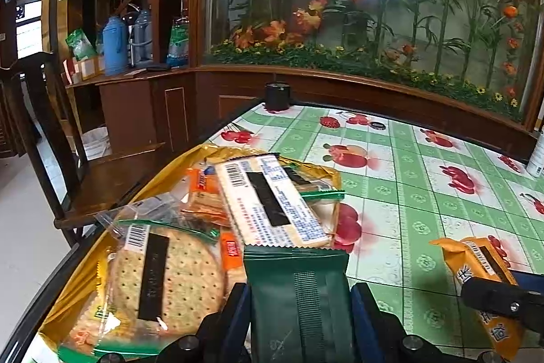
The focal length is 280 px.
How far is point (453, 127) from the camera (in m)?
1.159
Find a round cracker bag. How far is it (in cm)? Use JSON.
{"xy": [165, 282], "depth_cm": 15.3}
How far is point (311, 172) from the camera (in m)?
0.329
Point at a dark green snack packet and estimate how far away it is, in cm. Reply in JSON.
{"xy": [305, 341], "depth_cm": 10.6}
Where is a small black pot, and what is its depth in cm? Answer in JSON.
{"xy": [278, 96], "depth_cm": 57.6}
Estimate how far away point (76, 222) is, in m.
0.639
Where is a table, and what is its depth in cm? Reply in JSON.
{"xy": [448, 202], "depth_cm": 36.1}
